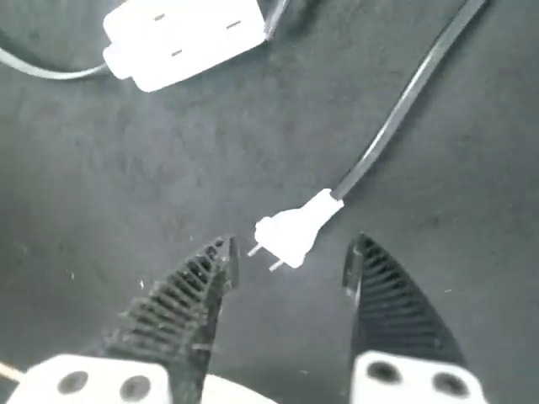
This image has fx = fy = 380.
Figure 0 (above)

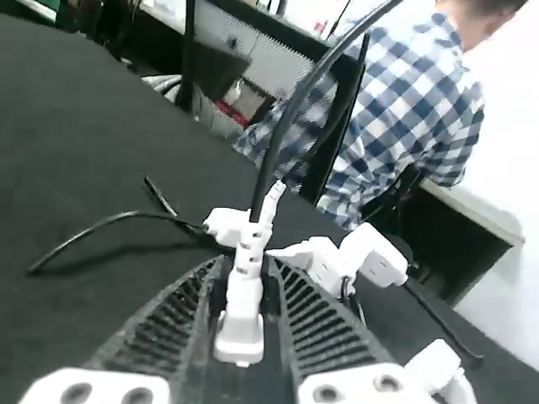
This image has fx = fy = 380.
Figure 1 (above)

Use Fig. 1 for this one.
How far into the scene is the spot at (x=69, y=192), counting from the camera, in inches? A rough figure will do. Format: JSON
{"answer_in": 10}
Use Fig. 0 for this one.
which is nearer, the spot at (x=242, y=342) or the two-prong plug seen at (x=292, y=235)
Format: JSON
{"answer": "two-prong plug seen at (x=292, y=235)"}
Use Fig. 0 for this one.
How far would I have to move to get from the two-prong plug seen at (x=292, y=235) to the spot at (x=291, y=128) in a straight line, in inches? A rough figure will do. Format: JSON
{"answer_in": 2}
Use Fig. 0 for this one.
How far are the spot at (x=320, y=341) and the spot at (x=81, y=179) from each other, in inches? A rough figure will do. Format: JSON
{"answer_in": 6}
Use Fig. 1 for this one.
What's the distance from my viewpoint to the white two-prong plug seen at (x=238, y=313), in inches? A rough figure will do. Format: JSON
{"answer_in": 5}
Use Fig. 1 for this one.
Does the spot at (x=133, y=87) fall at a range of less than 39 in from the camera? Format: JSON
{"answer": true}
